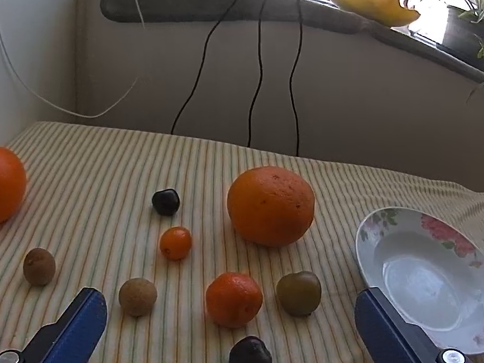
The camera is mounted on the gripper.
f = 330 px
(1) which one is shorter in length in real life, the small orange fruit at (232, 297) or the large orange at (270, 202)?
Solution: The small orange fruit
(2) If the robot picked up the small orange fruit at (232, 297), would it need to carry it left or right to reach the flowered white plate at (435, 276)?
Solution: Right
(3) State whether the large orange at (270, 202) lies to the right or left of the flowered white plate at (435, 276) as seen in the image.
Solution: Left
